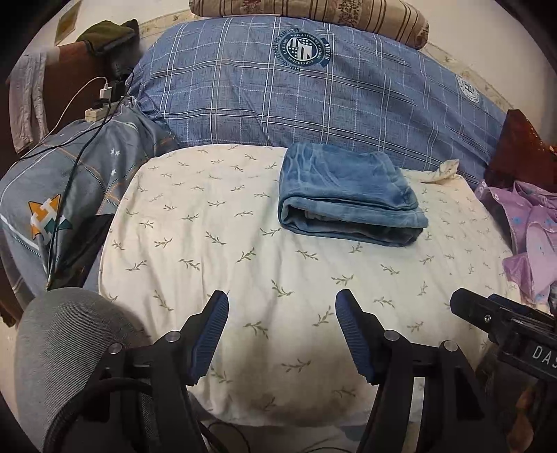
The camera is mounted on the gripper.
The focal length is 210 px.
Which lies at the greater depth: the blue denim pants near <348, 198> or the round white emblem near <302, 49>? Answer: round white emblem
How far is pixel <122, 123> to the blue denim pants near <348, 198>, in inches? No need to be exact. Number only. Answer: 25
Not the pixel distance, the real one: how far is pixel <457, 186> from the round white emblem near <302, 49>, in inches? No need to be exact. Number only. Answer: 26
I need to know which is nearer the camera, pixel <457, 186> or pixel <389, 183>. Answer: pixel <389, 183>
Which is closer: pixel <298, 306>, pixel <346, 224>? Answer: pixel <298, 306>
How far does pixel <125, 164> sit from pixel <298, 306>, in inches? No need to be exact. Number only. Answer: 19
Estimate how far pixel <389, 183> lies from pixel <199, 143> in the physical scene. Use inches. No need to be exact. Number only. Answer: 21
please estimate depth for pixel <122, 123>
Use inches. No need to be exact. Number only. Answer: 17
